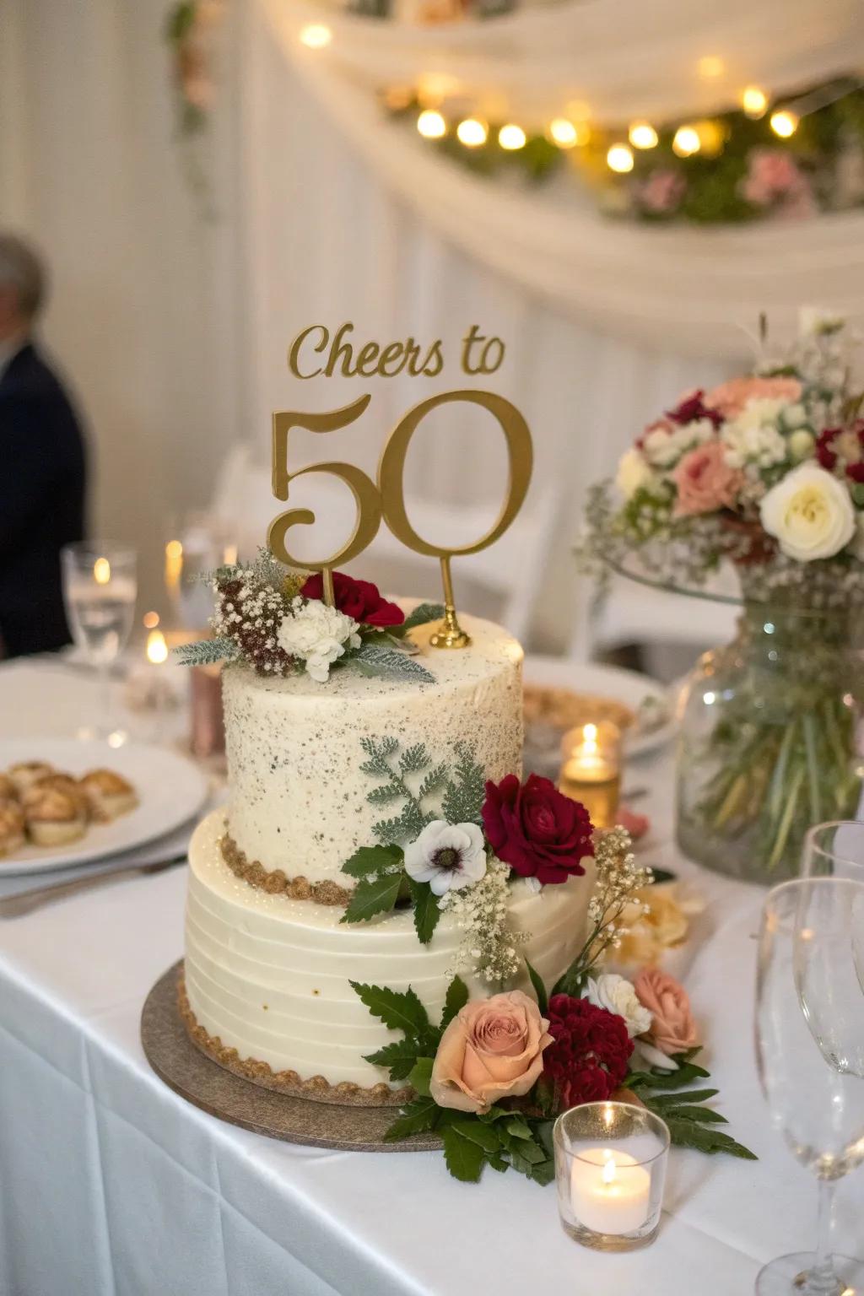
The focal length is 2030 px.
**Question:** Jaw opening for the glass votive holder seen at (610, 1174), in millimeters?
**Answer:** Approx. 53 mm.

**Question:** How long is the wine glass seen at (101, 616) at its longest point, in millimeters?
**Answer:** Approx. 165 mm.

**Question:** What's the actual width across the two-tier cake, in millimeters?
**Answer:** Approx. 258 mm.

